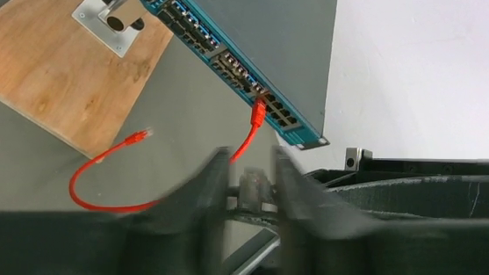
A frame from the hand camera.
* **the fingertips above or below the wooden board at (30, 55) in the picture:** below
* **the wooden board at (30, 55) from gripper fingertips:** 0.439 metres
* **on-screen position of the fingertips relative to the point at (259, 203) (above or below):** above
